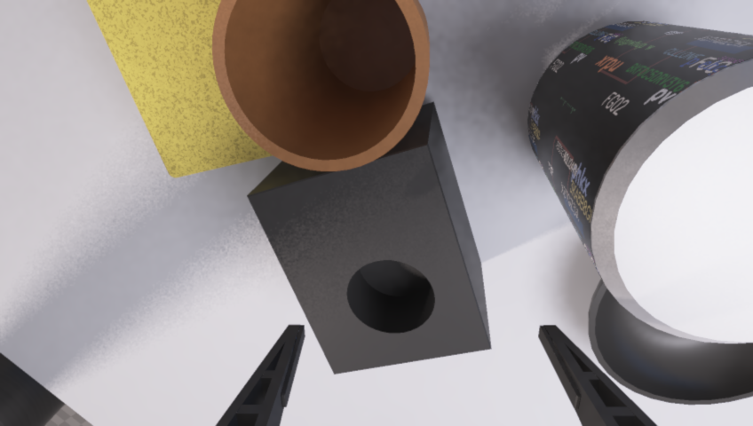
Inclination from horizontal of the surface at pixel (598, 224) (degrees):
45
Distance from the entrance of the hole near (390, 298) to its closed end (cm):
2.5
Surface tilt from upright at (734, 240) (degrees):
90
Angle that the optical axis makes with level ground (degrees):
63
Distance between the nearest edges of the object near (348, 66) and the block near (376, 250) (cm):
0.6
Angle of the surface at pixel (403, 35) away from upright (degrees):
90
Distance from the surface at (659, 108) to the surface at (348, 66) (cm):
13.5
